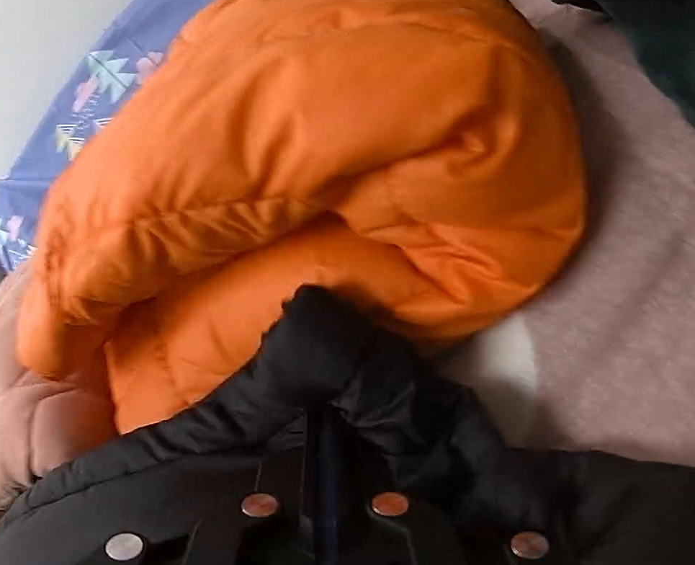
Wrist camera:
(1) Find the distance between point (529,441) and the camera.
Solution: about 87 mm
(2) Now find how far the folded orange puffer jacket at (323,146) is from point (575,254).
Solution: about 67 mm
(3) Quick one: point (575,254) or point (658,322), which is farther out from the camera?
Solution: point (575,254)
(4) Estimate depth: the folded orange puffer jacket at (323,146).
Solution: about 92 mm
(5) Which one is more distant from the lens: point (389,552) or point (630,170)?
Solution: point (630,170)
(6) Say the depth of point (333,243).
Solution: about 111 mm
(7) How far into the scene is point (419,382), counting from the camera?
Solution: about 96 mm
